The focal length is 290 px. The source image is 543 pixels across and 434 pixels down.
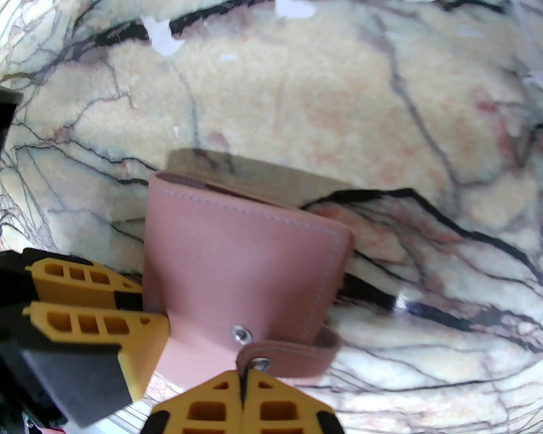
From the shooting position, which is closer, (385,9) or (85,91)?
(385,9)

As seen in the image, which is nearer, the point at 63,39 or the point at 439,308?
the point at 439,308

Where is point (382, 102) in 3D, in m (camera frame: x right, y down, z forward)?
(0.045, -0.038, 0.079)

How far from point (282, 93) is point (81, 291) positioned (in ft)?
0.37

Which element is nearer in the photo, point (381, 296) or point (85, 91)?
point (381, 296)

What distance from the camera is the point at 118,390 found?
0.09 metres

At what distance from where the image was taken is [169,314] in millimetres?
113

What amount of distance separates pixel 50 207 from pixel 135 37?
0.391 feet

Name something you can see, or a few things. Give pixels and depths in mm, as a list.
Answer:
- silver snap stud (241,335): 100 mm

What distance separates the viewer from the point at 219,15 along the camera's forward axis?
0.09 m

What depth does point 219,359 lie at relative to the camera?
10.8 cm

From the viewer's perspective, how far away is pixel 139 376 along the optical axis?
0.302 feet

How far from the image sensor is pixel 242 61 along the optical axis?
9.2cm

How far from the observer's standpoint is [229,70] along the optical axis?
9.4 cm

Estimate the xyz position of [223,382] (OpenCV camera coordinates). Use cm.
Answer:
(-0.7, 5.0, 7.6)

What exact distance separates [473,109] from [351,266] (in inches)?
2.95

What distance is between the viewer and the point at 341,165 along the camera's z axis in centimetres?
9.0
